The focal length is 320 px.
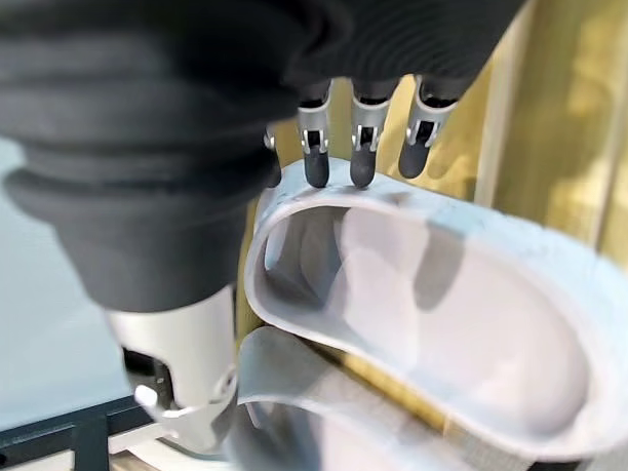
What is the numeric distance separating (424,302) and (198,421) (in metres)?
0.158

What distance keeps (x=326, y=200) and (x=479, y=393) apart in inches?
5.62

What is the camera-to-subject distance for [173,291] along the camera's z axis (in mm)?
61

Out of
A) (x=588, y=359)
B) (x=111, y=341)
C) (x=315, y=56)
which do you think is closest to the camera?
(x=315, y=56)

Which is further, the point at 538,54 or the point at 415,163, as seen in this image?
the point at 538,54

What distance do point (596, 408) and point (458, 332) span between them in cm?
7.1

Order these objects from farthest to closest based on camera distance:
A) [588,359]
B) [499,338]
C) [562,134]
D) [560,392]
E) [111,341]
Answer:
[562,134] → [111,341] → [499,338] → [560,392] → [588,359]

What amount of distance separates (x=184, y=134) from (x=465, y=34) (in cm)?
6.0

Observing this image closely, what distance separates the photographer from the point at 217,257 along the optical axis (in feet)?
0.206

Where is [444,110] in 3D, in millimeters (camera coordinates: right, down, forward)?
(46, -44, 117)

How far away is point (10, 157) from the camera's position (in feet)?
0.654

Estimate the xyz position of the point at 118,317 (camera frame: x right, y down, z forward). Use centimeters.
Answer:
(-3.9, 1.6, 6.3)

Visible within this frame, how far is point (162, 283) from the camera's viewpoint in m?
0.060

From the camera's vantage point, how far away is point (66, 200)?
0.052 meters

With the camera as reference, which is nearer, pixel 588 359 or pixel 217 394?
pixel 217 394

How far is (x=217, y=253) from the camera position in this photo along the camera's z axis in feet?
0.206

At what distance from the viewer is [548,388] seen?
0.537ft

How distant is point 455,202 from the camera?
5.77 inches

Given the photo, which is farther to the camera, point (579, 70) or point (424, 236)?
point (579, 70)

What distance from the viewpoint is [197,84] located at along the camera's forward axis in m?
0.045

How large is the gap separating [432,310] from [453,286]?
0.022 metres

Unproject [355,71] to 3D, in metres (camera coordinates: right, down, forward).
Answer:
(0.009, -0.036, 0.072)

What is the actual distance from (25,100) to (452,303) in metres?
0.199
